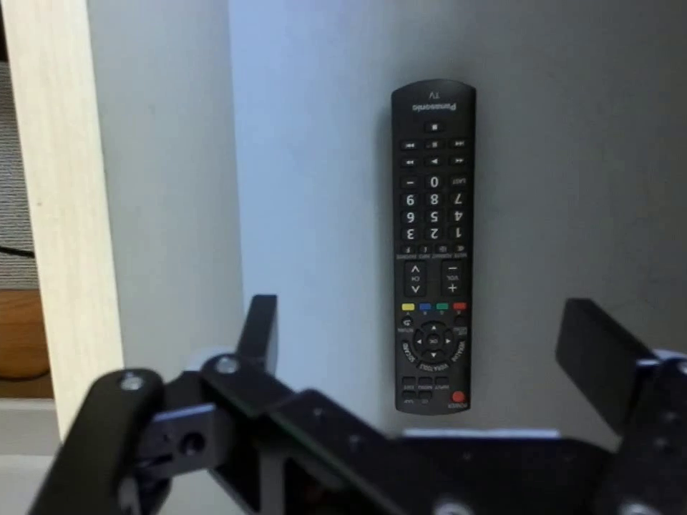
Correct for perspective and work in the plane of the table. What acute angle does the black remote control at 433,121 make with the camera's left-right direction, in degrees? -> 88
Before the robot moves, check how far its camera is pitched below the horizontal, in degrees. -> 77
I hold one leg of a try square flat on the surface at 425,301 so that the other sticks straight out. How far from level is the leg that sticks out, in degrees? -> 90
